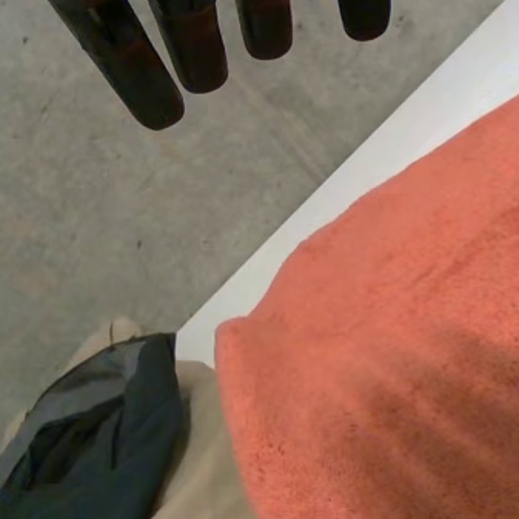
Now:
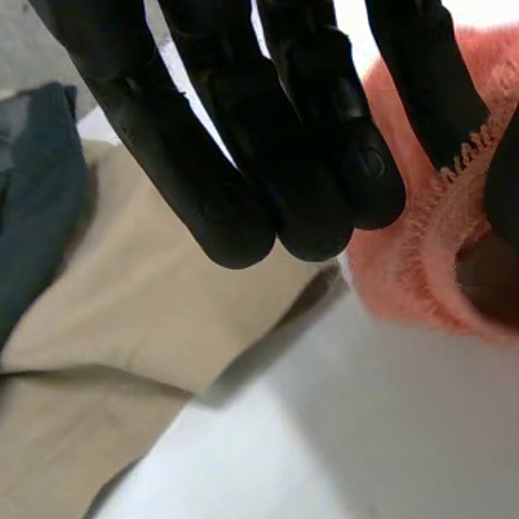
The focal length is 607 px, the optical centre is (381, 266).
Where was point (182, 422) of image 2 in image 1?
out of view
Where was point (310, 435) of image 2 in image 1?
out of view
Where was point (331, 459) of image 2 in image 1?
out of view
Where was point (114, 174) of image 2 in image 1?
[204, 407]
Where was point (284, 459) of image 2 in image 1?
out of view
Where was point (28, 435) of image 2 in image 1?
out of view
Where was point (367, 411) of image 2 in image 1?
out of view
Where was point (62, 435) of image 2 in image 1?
out of view
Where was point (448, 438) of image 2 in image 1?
out of view
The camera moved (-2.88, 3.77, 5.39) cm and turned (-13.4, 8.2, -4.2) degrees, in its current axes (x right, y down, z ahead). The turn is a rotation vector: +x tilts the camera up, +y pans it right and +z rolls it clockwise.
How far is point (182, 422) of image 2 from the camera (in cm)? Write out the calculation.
Match in image 1: out of view, so can't triangulate
Depth ≈ 22.2 cm
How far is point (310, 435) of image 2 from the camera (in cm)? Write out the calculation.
Match in image 1: out of view, so can't triangulate
Depth ≈ 19.7 cm
